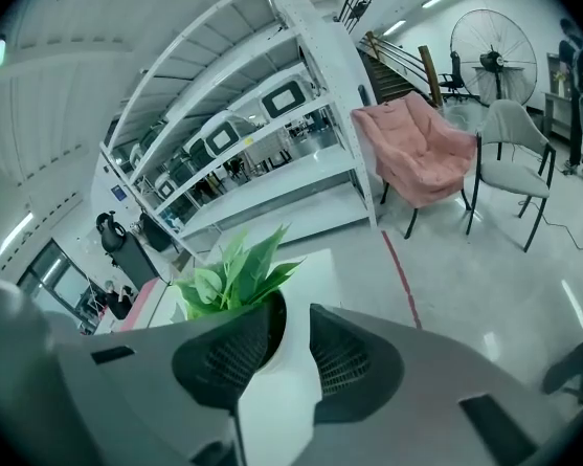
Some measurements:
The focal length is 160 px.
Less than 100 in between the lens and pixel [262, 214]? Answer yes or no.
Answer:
Yes.
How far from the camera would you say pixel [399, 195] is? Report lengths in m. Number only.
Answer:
1.39
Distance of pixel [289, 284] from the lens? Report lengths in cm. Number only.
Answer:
29
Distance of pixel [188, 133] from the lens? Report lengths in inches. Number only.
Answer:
50
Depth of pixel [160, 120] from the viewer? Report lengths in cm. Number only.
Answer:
98
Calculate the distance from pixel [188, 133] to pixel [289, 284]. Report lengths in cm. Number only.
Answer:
181
